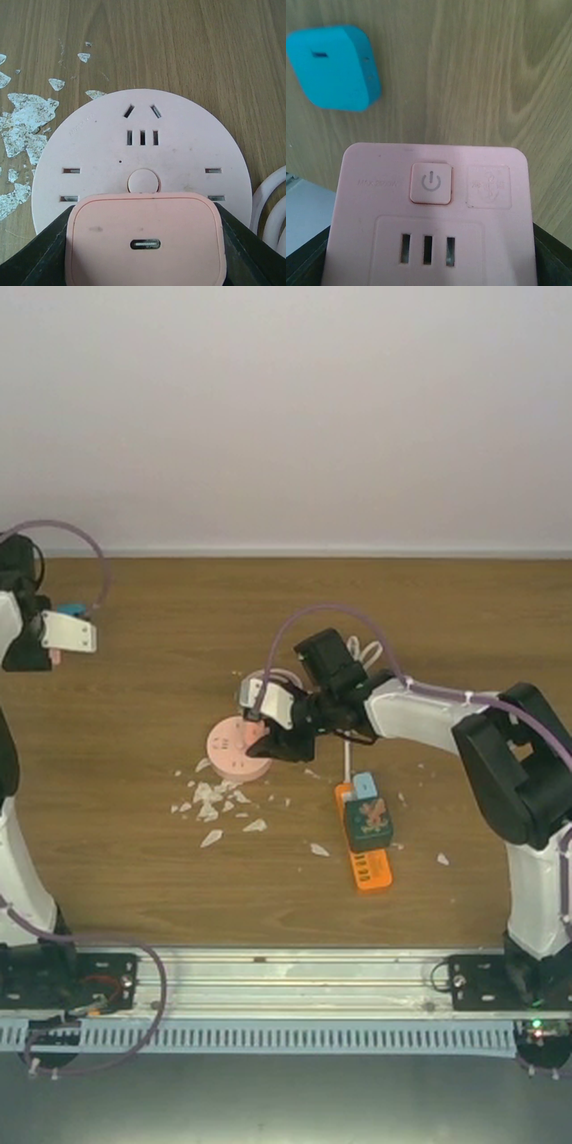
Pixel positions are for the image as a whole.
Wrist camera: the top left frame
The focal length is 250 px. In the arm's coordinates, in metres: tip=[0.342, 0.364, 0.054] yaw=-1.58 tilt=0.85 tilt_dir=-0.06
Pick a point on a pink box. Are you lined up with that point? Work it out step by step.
Pink box: at (145, 241)
Spot straight below the gripper: (144, 218)
Gap right in the image ≈ -0.001 m
Gap up in the image ≈ -0.007 m
Image right, in the arm's axes = (cos(yaw), sin(yaw)) = (cos(-1.58), sin(-1.58)) = (-0.009, -1.000)
Image up, in the arm's axes = (-sin(yaw), cos(yaw)) = (1.000, -0.009)
Move = gap right × image right + gap up × image up = -0.001 × (-0.009, -1.000) + (-0.007) × (1.000, -0.009) = (-0.007, 0.001) m
Goal = tip + move = (0.342, 0.364) + (-0.007, 0.001) = (0.335, 0.365) m
Distance to move = √((-0.007)² + 0.001²) = 0.007 m
Lined up (within 0.02 m)? 0.007 < 0.02, so yes
